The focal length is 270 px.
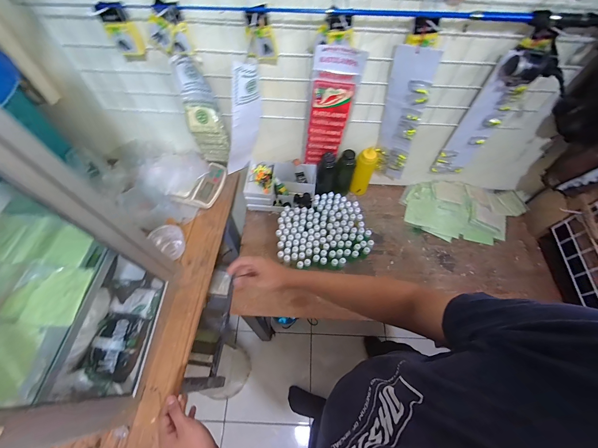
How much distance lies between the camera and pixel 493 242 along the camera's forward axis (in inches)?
35.05

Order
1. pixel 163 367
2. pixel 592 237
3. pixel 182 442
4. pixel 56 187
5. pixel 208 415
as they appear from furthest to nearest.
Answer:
1. pixel 208 415
2. pixel 592 237
3. pixel 163 367
4. pixel 182 442
5. pixel 56 187

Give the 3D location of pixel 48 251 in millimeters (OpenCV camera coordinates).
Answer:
(-455, 50, 495)

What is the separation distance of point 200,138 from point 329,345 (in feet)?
4.512

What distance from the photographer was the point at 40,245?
497 mm

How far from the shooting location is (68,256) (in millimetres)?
492

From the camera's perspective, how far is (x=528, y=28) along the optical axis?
524 mm

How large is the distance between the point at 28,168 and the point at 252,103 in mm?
480

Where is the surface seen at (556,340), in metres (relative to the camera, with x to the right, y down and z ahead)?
(0.202, 0.092, 0.214)

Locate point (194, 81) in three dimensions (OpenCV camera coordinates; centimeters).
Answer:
(-25.5, -35.1, 66.7)

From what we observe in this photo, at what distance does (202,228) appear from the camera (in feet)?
2.682

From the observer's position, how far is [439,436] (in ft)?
0.712

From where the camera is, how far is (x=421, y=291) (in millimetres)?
439

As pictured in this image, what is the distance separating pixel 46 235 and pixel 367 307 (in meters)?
0.605

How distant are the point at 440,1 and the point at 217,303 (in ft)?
3.820

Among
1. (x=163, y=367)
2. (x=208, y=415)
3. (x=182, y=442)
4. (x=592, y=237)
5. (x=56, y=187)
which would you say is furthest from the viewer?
(x=208, y=415)

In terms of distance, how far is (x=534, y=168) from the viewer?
33.26 inches

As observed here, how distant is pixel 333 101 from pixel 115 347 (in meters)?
0.744

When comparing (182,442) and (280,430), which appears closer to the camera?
(182,442)

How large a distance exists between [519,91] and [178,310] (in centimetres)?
97.4

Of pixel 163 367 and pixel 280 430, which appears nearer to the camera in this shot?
pixel 163 367

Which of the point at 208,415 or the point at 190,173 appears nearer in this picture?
the point at 190,173

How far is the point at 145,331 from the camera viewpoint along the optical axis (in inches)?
24.74
